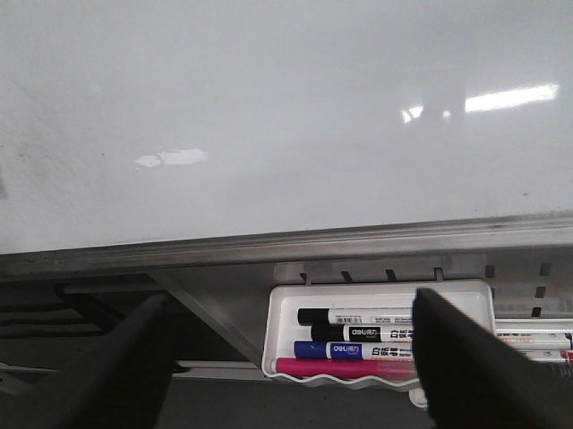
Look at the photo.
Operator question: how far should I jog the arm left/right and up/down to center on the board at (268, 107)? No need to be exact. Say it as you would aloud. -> one centimetre to the left and three centimetres up
